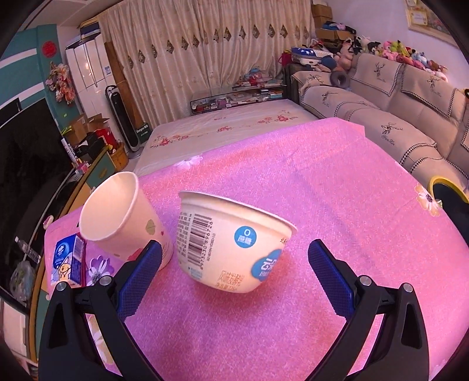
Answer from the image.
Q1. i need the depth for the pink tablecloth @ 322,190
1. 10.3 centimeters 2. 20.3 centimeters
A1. 2

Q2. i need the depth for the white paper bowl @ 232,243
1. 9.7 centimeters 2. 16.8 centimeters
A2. 1

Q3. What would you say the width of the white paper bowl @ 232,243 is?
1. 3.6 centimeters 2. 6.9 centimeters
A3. 2

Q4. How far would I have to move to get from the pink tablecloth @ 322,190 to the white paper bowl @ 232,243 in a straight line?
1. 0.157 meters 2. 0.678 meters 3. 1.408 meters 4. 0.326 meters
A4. 1

